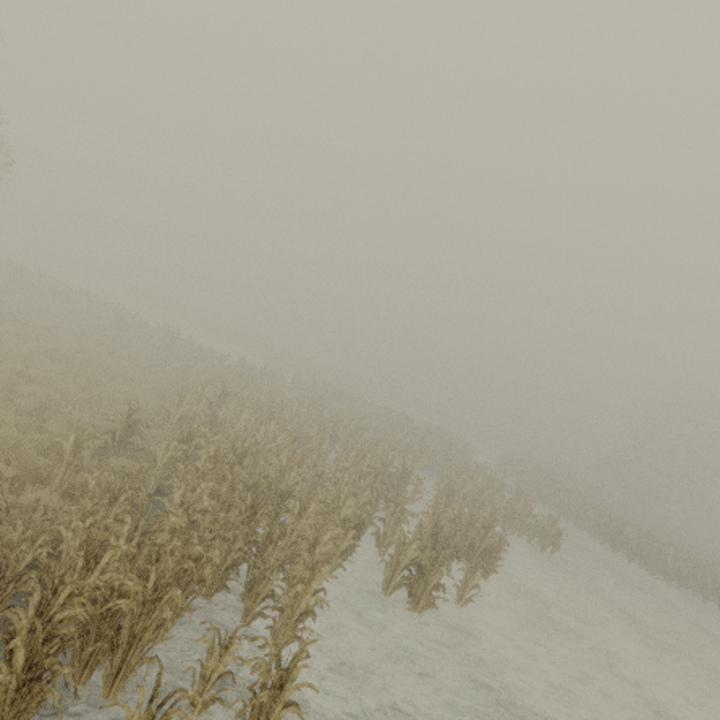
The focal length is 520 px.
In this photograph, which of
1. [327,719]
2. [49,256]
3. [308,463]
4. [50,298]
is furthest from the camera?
[49,256]

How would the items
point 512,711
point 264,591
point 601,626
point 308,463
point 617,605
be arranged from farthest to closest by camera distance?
point 617,605
point 601,626
point 308,463
point 512,711
point 264,591

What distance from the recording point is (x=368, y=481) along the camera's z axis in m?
16.8

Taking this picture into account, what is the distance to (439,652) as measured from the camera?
10.5 metres

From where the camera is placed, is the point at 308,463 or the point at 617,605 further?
the point at 617,605

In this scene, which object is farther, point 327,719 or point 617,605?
point 617,605

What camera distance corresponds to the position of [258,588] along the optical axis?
8734mm

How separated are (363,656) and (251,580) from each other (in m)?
2.46

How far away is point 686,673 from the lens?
14.6 metres

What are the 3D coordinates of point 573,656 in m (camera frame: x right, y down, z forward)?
(5.60, 7.74, 12.86)

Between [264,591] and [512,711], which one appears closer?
[264,591]

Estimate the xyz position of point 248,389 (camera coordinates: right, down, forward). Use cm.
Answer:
(-461, 130, 2264)

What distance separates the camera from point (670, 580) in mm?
25528

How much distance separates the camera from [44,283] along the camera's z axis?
111 ft

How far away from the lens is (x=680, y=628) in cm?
1880

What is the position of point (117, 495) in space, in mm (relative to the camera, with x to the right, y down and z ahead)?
(-3842, 2211, 8731)

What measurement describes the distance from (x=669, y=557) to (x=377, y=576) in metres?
21.3

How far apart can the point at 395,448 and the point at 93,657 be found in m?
17.7

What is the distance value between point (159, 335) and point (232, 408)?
17324 millimetres
